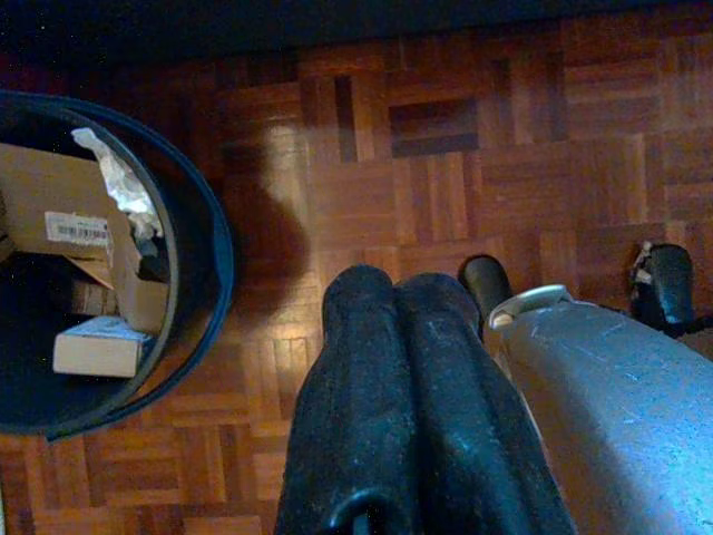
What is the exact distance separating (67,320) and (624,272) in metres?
0.75

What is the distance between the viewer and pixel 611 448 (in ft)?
0.43

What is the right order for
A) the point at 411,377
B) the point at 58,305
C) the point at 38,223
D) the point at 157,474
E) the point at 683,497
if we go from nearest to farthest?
the point at 411,377, the point at 683,497, the point at 38,223, the point at 58,305, the point at 157,474

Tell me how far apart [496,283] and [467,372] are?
0.58 m

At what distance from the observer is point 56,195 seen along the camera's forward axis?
0.48 metres

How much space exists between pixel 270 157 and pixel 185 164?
0.20 m

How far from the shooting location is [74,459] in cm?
71.2

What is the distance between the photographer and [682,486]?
0.419ft

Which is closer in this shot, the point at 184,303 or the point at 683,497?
the point at 683,497

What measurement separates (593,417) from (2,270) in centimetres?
61.7

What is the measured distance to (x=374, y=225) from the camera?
0.65m

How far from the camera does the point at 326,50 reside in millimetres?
637

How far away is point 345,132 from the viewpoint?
64.5 cm

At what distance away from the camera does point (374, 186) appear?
0.65m

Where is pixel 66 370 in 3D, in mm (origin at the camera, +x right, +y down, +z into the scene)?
(-304, 108, 465)

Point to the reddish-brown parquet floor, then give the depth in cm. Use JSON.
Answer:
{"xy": [468, 167], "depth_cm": 63.8}

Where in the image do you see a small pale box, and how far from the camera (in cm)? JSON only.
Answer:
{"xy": [98, 347], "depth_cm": 47.0}

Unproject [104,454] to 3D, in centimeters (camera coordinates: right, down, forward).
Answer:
(-40.3, 29.7, 70.7)

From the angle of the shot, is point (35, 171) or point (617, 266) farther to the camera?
point (617, 266)
